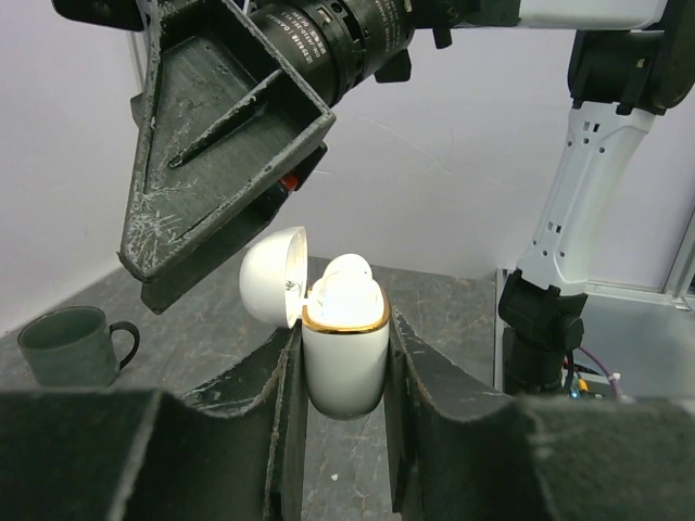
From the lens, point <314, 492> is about 41 cm away.
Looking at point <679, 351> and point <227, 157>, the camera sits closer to point <227, 157>.
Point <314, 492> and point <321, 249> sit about 55 cm from each other.
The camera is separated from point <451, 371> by 9 cm.
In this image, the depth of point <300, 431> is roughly 10 cm.
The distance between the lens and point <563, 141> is 70 cm.
